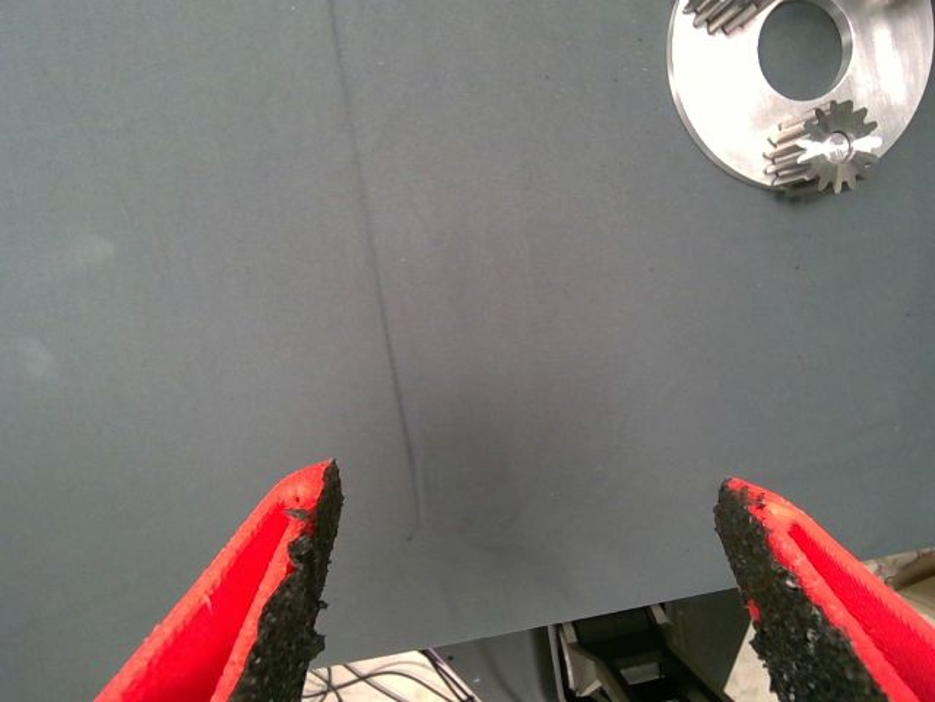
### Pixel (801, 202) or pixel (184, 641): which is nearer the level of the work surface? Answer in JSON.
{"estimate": "pixel (801, 202)"}

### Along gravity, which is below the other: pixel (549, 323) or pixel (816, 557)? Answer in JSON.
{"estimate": "pixel (549, 323)"}

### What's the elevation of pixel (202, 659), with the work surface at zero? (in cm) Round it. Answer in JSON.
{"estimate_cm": 23}

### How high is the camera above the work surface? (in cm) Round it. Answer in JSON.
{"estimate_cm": 29}

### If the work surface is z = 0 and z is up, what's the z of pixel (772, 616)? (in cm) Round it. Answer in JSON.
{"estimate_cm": 22}

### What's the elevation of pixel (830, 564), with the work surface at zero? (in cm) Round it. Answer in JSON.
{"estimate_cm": 22}

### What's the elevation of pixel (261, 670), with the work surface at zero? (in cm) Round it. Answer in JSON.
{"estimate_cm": 23}

